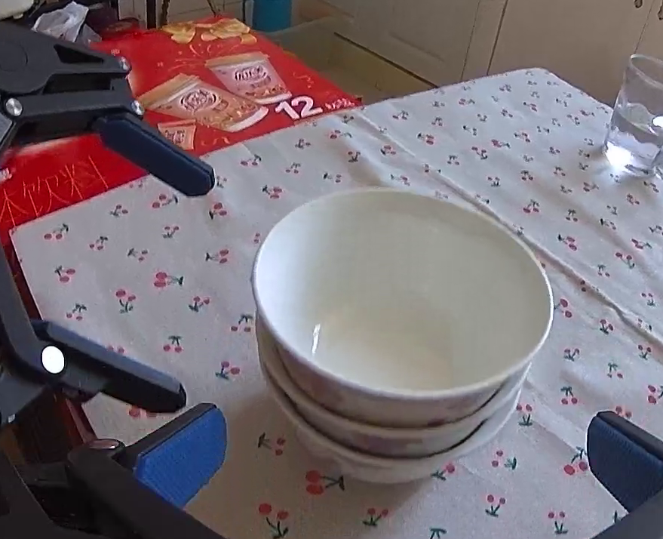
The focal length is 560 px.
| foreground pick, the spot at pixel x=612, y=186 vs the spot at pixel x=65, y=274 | The spot at pixel x=65, y=274. |
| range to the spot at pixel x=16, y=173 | 0.43 m. |
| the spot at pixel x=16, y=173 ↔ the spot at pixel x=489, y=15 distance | 1.28 m. |
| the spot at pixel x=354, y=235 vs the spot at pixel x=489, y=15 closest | The spot at pixel x=354, y=235. |
